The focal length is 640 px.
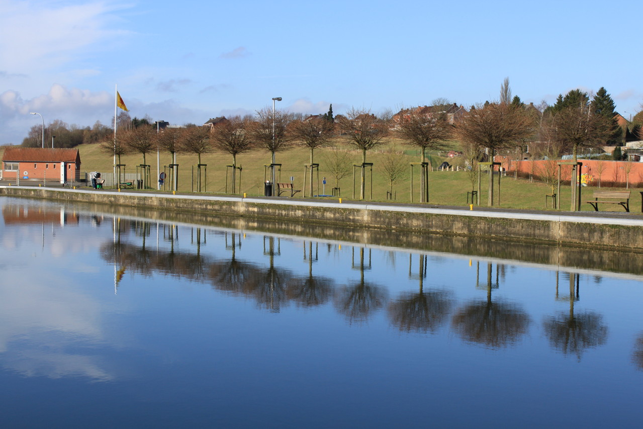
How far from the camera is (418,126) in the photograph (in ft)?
101

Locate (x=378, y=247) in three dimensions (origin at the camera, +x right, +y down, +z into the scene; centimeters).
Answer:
(180, 103, 2000)

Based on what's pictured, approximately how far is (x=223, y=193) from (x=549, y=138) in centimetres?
3092

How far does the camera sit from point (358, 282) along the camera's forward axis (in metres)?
13.7

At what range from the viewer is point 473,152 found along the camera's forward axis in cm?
4694

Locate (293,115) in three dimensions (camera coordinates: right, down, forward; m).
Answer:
(-1.87, -6.59, 42.41)

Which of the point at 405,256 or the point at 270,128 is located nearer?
the point at 405,256

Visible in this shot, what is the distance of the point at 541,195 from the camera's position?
146ft

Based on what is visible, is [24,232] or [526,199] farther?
[526,199]

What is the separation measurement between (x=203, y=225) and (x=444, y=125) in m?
12.7

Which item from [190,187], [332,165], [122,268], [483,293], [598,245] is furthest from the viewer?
[190,187]

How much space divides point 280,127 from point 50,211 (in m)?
14.1

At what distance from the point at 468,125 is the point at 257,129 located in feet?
49.5

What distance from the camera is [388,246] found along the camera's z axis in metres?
20.1

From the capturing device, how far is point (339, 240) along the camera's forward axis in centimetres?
2183

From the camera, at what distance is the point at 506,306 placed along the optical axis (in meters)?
11.5

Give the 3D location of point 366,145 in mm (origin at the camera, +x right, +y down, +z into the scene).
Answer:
(2519, -3877, 35875)

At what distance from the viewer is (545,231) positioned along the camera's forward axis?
20.7 metres

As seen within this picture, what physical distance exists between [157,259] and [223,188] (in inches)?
1748

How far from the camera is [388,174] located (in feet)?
171

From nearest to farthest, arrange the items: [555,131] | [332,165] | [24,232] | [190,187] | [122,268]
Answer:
[122,268] → [24,232] → [555,131] → [332,165] → [190,187]

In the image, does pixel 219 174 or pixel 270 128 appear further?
pixel 219 174

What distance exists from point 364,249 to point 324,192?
3490cm
